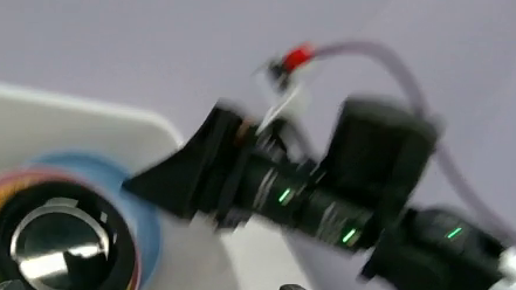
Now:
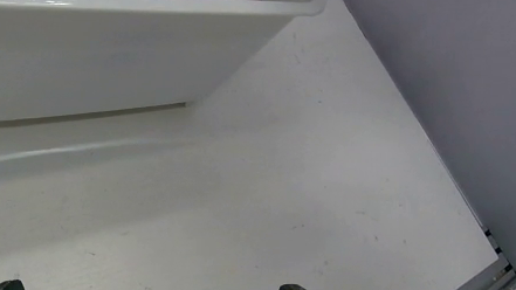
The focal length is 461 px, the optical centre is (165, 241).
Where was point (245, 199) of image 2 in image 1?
out of view
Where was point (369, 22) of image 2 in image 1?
[305, 255]
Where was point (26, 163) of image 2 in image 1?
out of view
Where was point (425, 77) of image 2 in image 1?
out of view
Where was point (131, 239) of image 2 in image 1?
out of view
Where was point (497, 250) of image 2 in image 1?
out of view
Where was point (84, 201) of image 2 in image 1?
out of view
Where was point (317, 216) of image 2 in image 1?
out of view
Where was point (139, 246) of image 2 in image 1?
out of view
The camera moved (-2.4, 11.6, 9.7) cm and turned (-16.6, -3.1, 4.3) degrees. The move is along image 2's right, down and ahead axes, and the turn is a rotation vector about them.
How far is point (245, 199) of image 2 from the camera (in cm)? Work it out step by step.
Same point in image 1: out of view, so can't triangulate
Estimated depth ≈ 48.7 cm
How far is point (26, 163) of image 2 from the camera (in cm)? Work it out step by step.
Same point in image 1: out of view, so can't triangulate
Estimated depth ≈ 39.3 cm
